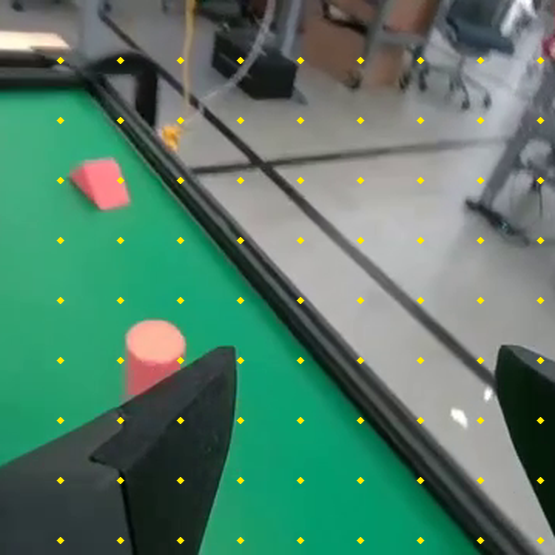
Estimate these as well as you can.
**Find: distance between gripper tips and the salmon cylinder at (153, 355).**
18.2 centimetres

